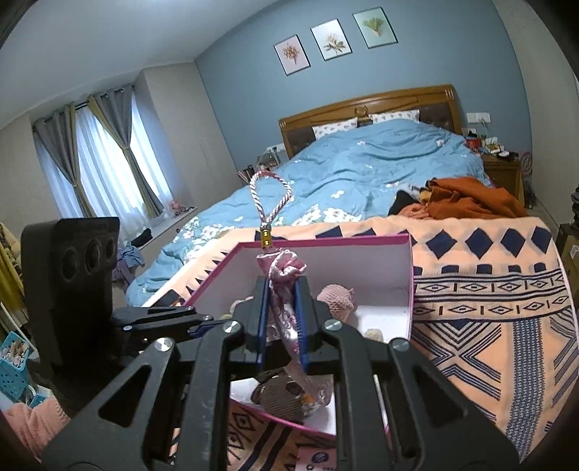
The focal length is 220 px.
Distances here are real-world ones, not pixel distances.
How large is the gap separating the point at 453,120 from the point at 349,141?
0.965m

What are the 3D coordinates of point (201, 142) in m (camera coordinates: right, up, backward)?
(-0.986, 1.059, -2.529)

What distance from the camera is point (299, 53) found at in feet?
5.561

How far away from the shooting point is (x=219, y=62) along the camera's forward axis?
216.7 centimetres

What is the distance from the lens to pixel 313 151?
68.79 inches

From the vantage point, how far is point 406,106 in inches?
56.32

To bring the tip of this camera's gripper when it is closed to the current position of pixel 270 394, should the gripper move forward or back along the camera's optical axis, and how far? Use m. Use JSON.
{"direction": "forward", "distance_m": 0.056}

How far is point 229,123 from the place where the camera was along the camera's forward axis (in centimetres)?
261.0

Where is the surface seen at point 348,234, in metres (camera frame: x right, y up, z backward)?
(0.150, -0.015, -0.475)

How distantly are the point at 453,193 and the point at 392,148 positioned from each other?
955 millimetres

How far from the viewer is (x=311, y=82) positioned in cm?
183.2

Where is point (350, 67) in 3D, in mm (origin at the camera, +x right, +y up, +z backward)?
(632, 1439, -1560)

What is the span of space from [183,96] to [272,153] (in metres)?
1.388

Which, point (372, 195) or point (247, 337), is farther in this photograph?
point (372, 195)

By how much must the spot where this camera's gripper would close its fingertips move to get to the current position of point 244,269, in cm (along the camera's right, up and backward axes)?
(-6.9, -4.0, -27.7)

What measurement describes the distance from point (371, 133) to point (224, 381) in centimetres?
174.1

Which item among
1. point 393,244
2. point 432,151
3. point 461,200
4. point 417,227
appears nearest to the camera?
point 393,244

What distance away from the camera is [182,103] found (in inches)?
88.50

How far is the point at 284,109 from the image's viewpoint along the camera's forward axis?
2.153 metres

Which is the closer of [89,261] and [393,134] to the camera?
[89,261]

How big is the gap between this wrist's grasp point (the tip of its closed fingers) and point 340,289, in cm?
18.4

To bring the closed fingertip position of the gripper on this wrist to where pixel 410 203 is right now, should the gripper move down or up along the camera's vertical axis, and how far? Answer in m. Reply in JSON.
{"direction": "up", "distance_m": 0.108}

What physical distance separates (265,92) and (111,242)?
251.9 centimetres

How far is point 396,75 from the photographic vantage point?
4.532 ft

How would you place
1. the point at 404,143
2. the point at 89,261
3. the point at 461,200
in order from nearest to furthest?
the point at 89,261 < the point at 461,200 < the point at 404,143

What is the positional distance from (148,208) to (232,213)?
1.654 meters

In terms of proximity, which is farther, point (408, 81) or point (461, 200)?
point (408, 81)
